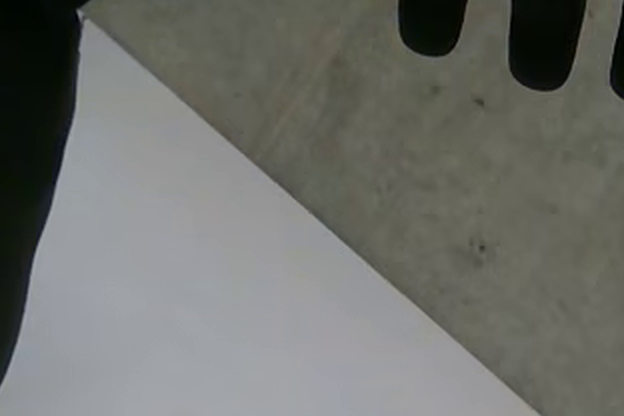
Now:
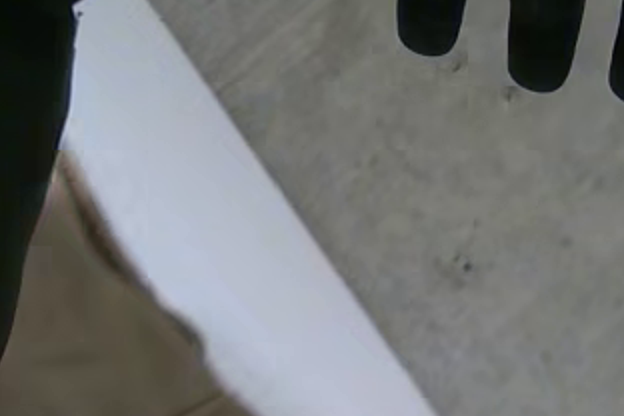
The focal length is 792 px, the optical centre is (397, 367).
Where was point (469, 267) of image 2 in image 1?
[483, 247]
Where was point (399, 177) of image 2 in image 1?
[411, 191]
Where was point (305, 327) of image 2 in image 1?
[361, 331]
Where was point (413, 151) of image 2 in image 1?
[416, 168]
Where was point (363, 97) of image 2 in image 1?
[368, 137]
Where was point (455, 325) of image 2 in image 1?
[484, 294]
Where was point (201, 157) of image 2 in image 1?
[258, 226]
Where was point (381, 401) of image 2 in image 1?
[433, 370]
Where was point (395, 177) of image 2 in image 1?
[408, 192]
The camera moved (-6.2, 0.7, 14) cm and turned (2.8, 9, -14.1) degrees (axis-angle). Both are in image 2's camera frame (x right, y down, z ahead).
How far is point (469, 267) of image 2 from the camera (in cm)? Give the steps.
In image 1: (483, 247)
Lens distortion: small
Corrected for the turn = (483, 247) rotated by (-2.8, -9, 14.1) degrees = (381, 296)
Parallax in x = 381 - 469 = -88 px
Pixels from centre = 381 - 397 = -16 px
Depth = (focal length · move right - pixels from centre · move ahead) / parallax = (792 · (-6.2) - (-16) · 14) / (-88) = (-4910.4 - (-224)) / (-88) = -4686.4 / (-88) = 53.3 cm
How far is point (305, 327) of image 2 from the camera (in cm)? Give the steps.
In image 1: (361, 331)
Lens distortion: small
Corrected for the turn = (361, 331) rotated by (-2.8, -9, 14.1) degrees = (241, 346)
Parallax in x = 241 - 305 = -64 px
Pixels from centre = 241 - 397 = -156 px
Depth = (focal length · move right - pixels from centre · move ahead) / parallax = (792 · (-6.2) - (-156) · 14) / (-64) = (-4910.4 - (-2184)) / (-64) = -2726.4 / (-64) = 42.6 cm
